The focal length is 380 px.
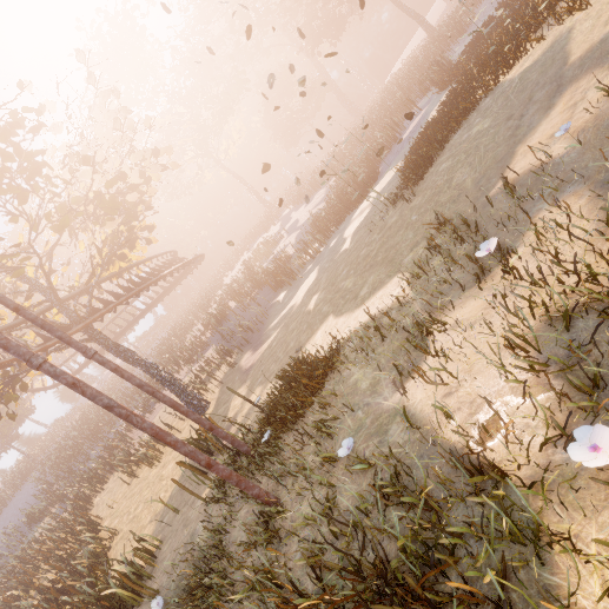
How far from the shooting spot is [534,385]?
10.0 feet

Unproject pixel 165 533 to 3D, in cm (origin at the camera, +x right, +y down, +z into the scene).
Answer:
(-412, 681, 1118)

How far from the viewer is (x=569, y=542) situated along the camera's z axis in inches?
90.7

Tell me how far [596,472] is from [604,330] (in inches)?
50.5

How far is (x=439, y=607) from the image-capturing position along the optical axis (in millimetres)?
2709

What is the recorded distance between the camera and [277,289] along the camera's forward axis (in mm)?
22491

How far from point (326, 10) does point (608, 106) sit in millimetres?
45970

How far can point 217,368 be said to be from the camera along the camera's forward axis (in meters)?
18.9

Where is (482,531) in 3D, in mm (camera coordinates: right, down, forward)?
(1288, 1645, 2638)

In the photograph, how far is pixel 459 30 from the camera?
3216 centimetres

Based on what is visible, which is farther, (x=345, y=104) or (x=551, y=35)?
(x=345, y=104)

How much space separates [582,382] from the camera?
2955 mm

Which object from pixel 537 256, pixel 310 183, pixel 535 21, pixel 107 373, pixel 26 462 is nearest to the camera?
pixel 537 256

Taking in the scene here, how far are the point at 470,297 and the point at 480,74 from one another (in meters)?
10.2

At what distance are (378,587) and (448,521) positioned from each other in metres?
0.85

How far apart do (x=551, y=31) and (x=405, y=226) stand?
17.5 feet

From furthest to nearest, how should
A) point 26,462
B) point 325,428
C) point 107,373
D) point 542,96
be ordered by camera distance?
point 107,373, point 26,462, point 542,96, point 325,428

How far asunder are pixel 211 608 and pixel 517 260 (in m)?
6.80

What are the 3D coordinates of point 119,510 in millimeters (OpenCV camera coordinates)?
(-8445, 9460, 17311)

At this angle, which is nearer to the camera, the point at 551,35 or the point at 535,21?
the point at 551,35

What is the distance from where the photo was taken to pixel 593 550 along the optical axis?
7.16 ft

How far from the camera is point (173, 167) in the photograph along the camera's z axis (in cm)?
1930

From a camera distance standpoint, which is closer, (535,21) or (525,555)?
(525,555)
